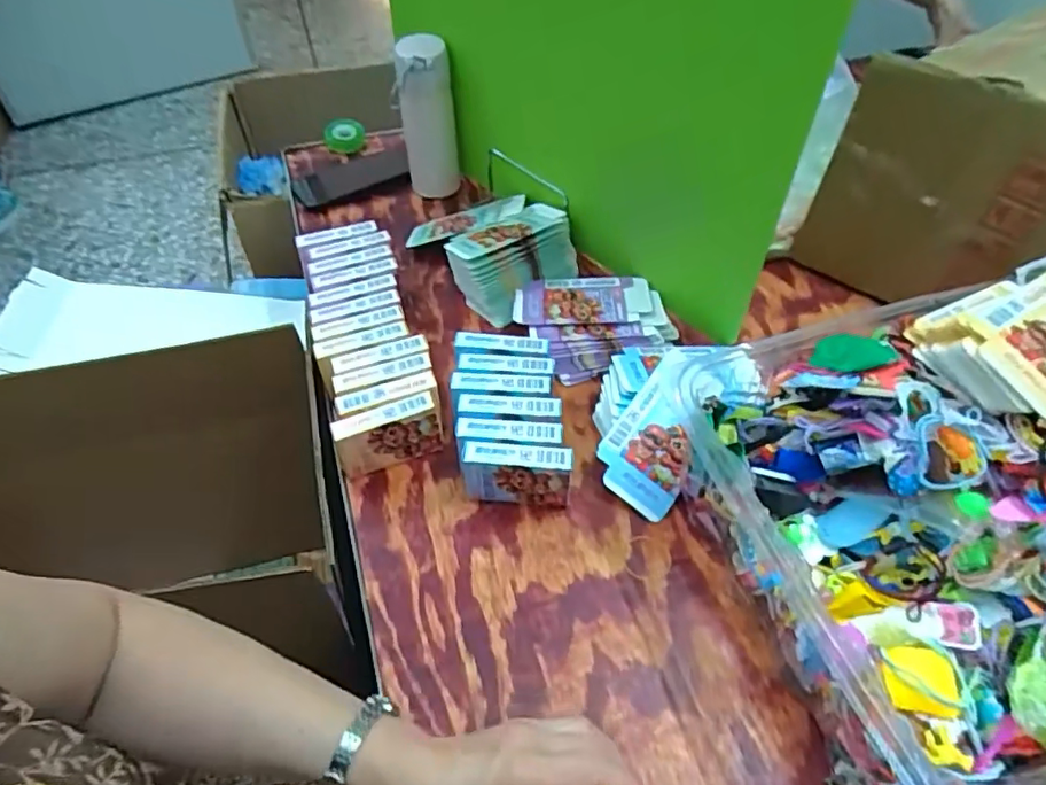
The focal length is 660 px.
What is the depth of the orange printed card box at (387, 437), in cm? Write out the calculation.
Edges: (335, 451), (441, 415)
Physical size ≈ 10.3 cm
Size in the image = √((441 - 335)² + (451 - 415)²) = 112 px
Distance from the camera = focal length × physical size / size in the image = 660 × 10.3 / 112 = 60.7 cm
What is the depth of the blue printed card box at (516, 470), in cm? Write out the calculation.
Edges: (459, 466), (571, 473)
Physical size ≈ 9.9 cm
Size in the image = √((571 - 459)² + (473 - 466)²) = 112 px
Distance from the camera = focal length × physical size / size in the image = 660 × 9.9 / 112 = 58.3 cm
